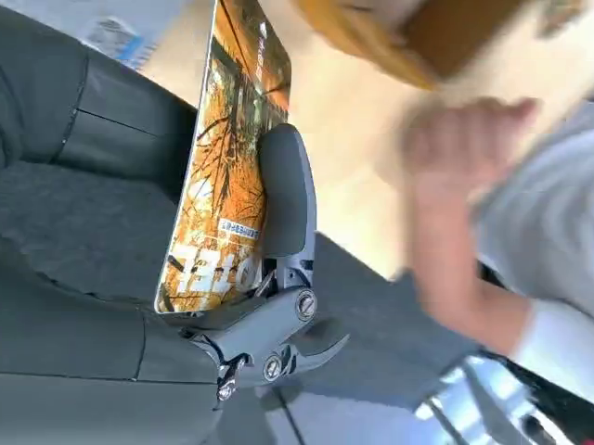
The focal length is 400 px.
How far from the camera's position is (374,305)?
218.8cm

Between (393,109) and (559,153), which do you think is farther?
(559,153)

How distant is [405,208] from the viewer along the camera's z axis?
1.622 feet

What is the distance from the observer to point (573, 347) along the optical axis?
0.603 metres

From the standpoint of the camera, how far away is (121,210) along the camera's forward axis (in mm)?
1149

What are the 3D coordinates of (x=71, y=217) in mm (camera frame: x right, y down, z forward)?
(-640, -14, 1088)

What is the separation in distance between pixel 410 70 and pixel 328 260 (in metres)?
1.570

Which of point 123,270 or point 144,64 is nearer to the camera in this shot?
point 144,64

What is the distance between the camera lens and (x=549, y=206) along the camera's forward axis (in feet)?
2.338

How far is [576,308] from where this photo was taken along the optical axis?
2.159 ft

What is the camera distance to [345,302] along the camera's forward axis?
203.5 centimetres

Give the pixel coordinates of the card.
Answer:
[225,185]

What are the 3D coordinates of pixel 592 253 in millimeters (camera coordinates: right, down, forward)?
(453, 48, 654)

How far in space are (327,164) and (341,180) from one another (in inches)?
1.18

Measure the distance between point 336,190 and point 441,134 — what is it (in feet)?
0.362

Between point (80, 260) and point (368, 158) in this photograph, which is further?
point (80, 260)

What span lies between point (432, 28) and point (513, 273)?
2.256 feet

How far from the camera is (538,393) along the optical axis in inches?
64.14
